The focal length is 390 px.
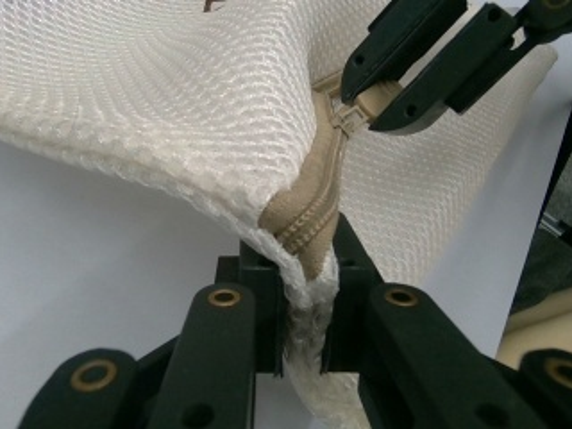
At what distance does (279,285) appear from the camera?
7.6 cm

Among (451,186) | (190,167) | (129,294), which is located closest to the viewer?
(190,167)

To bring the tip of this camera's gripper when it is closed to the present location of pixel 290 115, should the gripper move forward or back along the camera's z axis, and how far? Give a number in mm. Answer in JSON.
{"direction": "back", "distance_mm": 30}

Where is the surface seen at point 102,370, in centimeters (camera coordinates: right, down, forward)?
(-2.6, 2.2, 5.3)

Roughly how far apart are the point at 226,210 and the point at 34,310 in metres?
0.089

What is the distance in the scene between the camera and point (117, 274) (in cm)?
12.9

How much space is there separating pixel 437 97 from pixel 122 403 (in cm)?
9.7

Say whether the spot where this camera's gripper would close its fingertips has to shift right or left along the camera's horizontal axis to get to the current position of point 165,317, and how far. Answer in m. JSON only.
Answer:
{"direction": "left", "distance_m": 0.040}

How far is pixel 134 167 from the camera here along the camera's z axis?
0.076 m

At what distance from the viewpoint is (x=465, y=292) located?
6.78 inches

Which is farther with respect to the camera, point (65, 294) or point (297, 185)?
point (65, 294)

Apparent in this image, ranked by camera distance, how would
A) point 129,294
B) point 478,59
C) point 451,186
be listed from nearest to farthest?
point 478,59
point 129,294
point 451,186

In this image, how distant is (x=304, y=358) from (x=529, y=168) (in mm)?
205

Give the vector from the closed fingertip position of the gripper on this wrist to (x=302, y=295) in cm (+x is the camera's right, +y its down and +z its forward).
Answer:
(0.4, 0.8, -3.9)

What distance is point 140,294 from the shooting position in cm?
12.9

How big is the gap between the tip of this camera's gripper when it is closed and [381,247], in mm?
50

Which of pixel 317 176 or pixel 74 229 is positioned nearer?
pixel 317 176

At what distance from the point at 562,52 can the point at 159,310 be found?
33.2 centimetres

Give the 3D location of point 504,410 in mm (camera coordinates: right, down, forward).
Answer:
(25, 23, 47)

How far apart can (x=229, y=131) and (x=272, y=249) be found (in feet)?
0.084

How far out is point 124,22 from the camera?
164mm

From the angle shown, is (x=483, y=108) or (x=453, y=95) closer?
(x=453, y=95)

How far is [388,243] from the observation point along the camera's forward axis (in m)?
0.151

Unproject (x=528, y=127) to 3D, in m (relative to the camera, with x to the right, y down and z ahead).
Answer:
(0.145, -0.052, 0.247)

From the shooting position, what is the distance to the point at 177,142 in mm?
75

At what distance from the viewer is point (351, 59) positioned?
0.326ft

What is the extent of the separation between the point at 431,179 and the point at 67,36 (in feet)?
0.527
